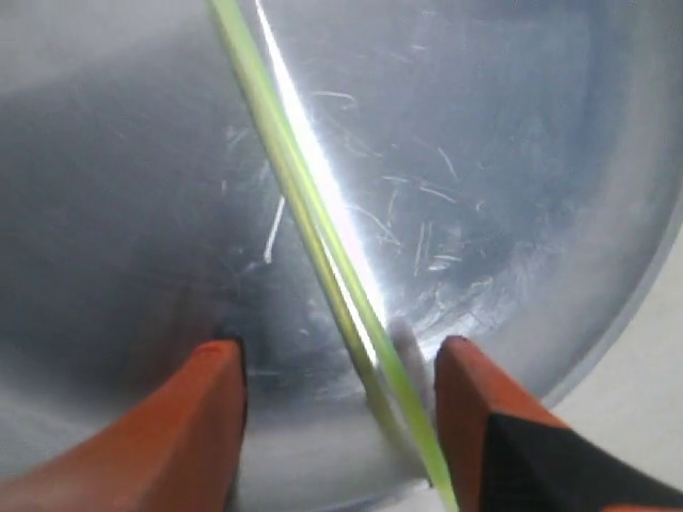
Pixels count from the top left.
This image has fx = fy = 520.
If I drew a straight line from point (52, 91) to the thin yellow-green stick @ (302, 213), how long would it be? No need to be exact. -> about 0.06 metres
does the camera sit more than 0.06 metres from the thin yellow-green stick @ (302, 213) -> yes
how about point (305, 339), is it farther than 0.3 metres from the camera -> no
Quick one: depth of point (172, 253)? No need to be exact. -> about 0.13 metres
